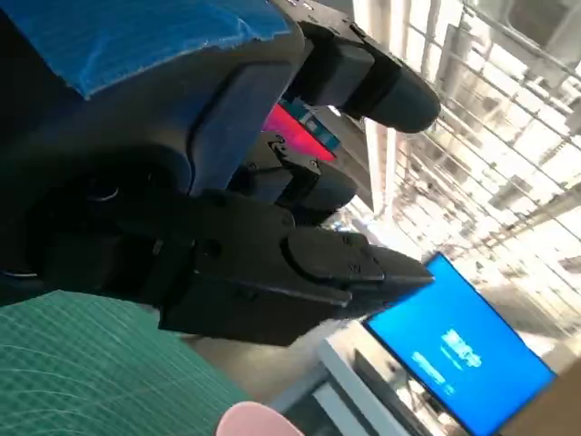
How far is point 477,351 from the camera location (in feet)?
3.400

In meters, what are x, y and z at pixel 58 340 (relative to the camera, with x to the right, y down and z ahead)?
(-0.207, 0.108, 0.316)

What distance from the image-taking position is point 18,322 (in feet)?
0.967

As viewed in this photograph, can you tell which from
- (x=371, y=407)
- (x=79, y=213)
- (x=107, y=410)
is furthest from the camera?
(x=371, y=407)

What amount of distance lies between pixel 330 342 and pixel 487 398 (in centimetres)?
48.3

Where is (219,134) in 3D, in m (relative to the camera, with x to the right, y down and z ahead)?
(-0.014, -0.017, 0.071)

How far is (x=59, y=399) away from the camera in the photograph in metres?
0.276

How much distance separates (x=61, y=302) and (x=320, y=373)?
83.2 centimetres

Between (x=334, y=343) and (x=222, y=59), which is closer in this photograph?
(x=222, y=59)

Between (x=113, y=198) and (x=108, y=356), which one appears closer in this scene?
(x=113, y=198)

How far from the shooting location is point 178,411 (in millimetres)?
379

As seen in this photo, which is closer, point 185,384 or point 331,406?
point 185,384

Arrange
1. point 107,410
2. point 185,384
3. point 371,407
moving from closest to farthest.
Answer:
point 107,410
point 185,384
point 371,407

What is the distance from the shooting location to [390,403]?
3.312ft

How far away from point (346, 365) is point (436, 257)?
1.387ft

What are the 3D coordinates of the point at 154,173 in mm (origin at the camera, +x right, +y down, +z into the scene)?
(-25, -9, 67)

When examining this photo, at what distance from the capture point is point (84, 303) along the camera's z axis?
1.247 ft

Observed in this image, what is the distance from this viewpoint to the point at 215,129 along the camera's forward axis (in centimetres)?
6.9

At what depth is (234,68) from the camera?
6.3 cm

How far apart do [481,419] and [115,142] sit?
1.263 m

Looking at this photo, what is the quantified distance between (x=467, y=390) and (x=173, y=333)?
3.077 feet

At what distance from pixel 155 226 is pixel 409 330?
1.130 meters

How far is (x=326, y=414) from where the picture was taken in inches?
39.81
